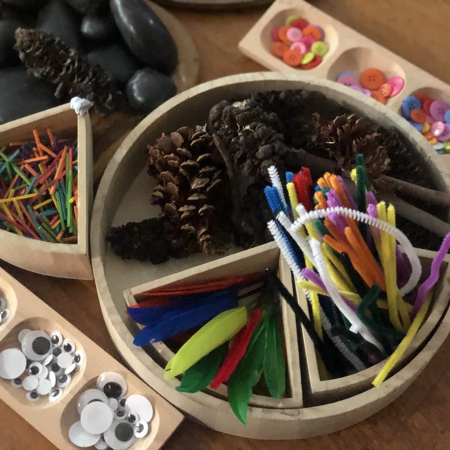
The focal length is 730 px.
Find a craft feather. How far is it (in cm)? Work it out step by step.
Location: (247, 374)
Edge pixels: (236, 416), (266, 319)
Size in pixels = √((266 - 236)² + (416 - 319)²) = 102 px
Actual size ≈ 8.6 cm
Distance = focal length × actual size / size in pixels = 730 × 8.6 / 102 = 61.5 cm
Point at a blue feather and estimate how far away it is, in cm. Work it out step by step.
Location: (184, 320)
Edge pixels: (133, 342), (236, 298)
Size in pixels = √((236 - 133)² + (342 - 298)²) = 112 px
Actual size ≈ 9.7 cm
Distance = focal length × actual size / size in pixels = 730 × 9.7 / 112 = 63.2 cm
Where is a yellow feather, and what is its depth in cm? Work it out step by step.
Location: (206, 340)
Edge pixels: (164, 375), (245, 309)
Size in pixels = √((245 - 164)² + (375 - 309)²) = 104 px
Actual size ≈ 9.0 cm
Distance = focal length × actual size / size in pixels = 730 × 9.0 / 104 = 63.2 cm
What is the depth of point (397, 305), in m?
0.611
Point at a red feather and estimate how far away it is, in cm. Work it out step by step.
Location: (236, 350)
Edge pixels: (214, 388), (259, 309)
Size in pixels = √((259 - 214)² + (388 - 309)²) = 91 px
Actual size ≈ 7.9 cm
Distance = focal length × actual size / size in pixels = 730 × 7.9 / 91 = 63.4 cm
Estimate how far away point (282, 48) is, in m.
0.862
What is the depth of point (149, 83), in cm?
77.8
